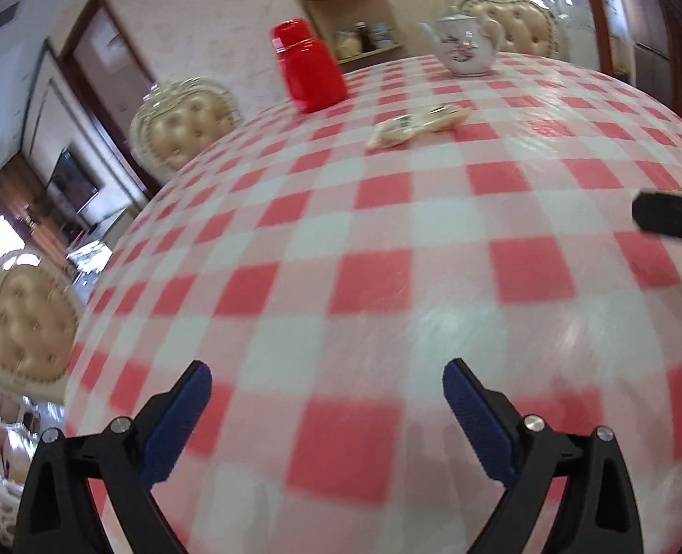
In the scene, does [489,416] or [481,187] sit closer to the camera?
[489,416]

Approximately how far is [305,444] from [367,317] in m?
0.087

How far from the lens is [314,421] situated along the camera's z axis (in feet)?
0.486

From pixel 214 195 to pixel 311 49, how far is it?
1.302ft

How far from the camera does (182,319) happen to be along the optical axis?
0.250 metres

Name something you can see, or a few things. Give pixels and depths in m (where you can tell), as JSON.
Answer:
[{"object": "snack packets", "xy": [417, 122], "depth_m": 0.316}, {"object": "counter", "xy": [376, 265], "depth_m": 0.212}, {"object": "white teapot", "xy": [463, 42]}, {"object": "red jug", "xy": [309, 67], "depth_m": 0.517}]

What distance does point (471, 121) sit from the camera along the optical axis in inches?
12.88

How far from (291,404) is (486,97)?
511mm

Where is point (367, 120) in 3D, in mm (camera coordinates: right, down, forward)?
(46, -260, 436)

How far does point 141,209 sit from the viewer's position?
236.6 cm

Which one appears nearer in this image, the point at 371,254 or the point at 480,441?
the point at 480,441

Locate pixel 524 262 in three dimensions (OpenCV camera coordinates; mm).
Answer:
(123, -10, 167)

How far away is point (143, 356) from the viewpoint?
236mm

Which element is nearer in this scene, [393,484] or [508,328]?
[393,484]

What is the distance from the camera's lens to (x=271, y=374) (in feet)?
0.585

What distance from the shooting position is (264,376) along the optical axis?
0.179 metres

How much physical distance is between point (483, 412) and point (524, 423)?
1.6cm

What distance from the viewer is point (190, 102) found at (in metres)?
1.033
